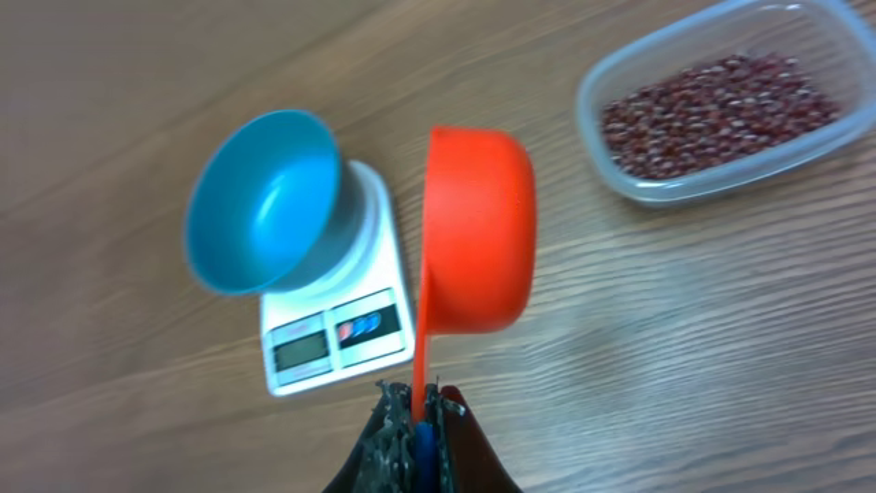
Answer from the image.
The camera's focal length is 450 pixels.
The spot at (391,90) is 0 mm above the tabletop.
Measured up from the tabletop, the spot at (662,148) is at 50 mm.
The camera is 349 mm above the tabletop.
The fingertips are 257 mm off the tabletop.
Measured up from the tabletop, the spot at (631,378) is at 0 mm.
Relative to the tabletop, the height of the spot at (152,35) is 110 mm.
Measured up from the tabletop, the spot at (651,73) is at 48 mm.
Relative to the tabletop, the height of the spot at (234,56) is 35 mm.
